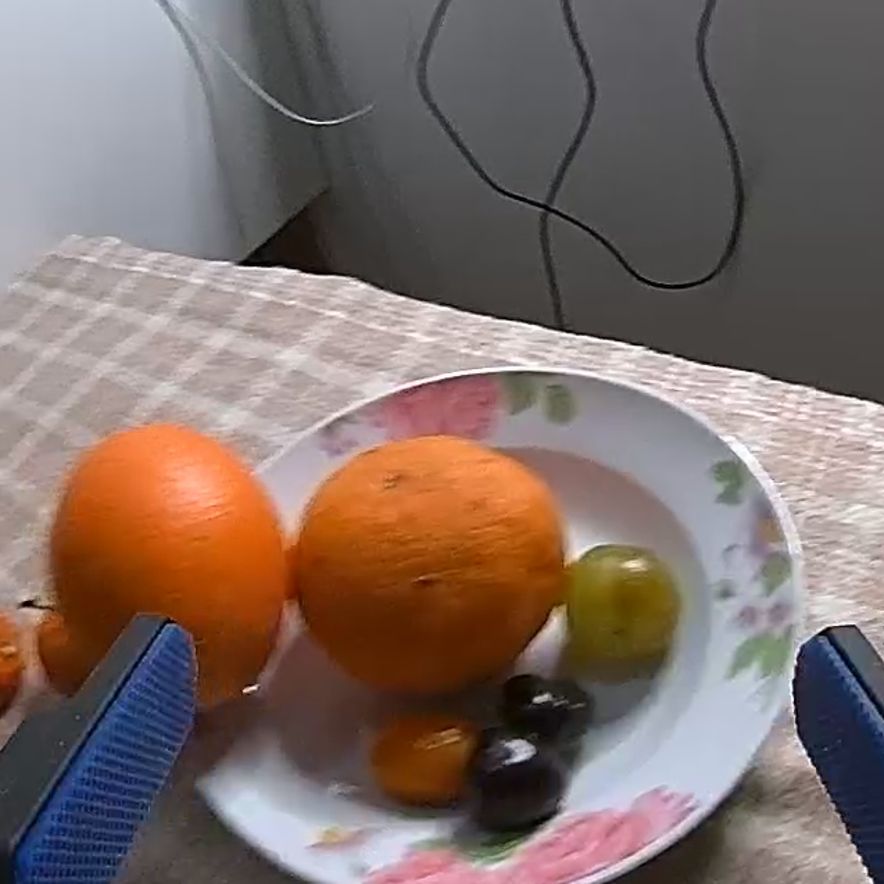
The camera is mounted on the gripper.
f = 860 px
Determine whether the orange located at (432, 554) is wider than 11 centimeters. Return a boolean. -> false
Looking at the picture, what's the actual width of the green fruit located at (625, 604)? (Unit: centimeters) -> 3.1
I'd like the distance from the camera to the green fruit located at (625, 604). (Unit: centimeters) -> 21.8
